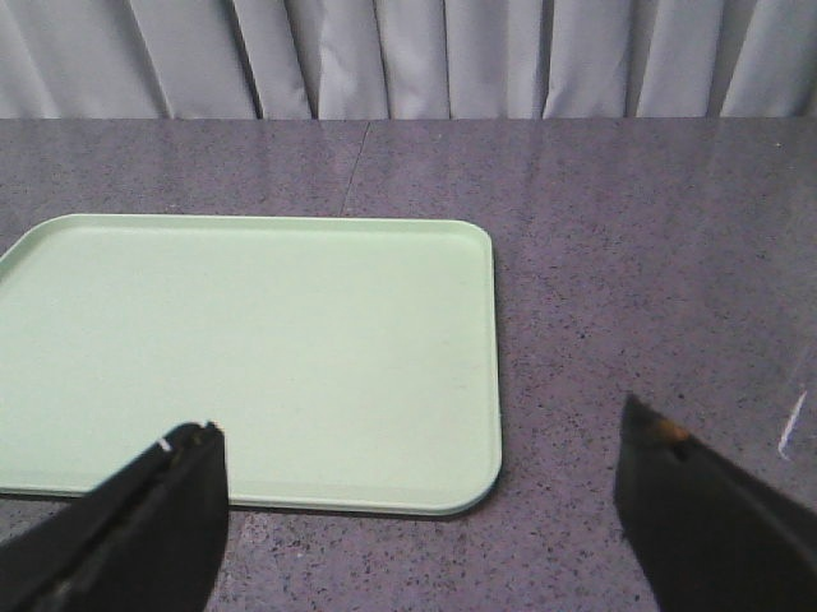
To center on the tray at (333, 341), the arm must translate left.
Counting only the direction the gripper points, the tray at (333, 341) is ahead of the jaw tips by two hundred seventy-eight millimetres.
